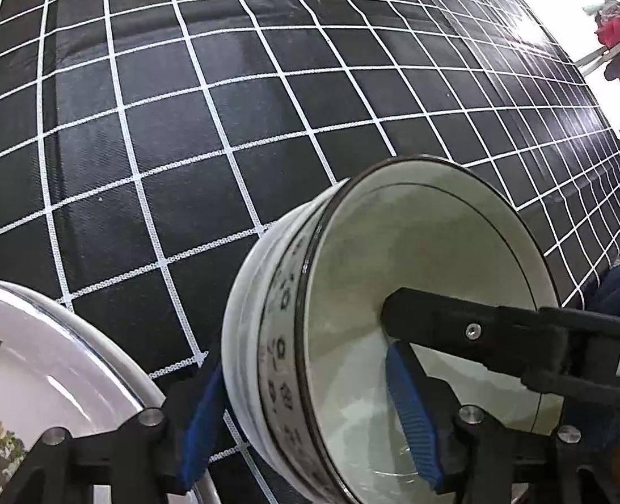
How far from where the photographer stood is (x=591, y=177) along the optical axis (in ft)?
1.039

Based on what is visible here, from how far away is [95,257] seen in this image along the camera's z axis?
0.435 feet

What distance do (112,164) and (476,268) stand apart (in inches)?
6.61

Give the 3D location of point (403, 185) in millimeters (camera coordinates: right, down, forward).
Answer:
(29, -21, 106)

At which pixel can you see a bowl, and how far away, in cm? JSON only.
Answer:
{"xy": [417, 273], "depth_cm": 12.9}

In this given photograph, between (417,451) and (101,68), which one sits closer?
(417,451)

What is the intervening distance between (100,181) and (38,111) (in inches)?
2.58

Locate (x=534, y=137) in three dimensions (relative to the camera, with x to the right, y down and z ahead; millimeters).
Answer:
(221, -114, 278)

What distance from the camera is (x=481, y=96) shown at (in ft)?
0.851

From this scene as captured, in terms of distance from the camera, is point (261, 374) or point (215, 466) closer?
point (261, 374)

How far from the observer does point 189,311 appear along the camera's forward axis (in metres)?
0.142

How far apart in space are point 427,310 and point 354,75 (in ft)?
0.548

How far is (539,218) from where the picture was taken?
0.244 meters

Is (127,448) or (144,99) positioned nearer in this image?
(127,448)

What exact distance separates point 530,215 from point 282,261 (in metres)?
0.246

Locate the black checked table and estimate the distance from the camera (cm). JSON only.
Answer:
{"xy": [190, 103], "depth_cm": 16.6}

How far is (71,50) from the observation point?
14.8 centimetres

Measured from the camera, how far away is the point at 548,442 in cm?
6.4

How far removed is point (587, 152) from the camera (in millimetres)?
331
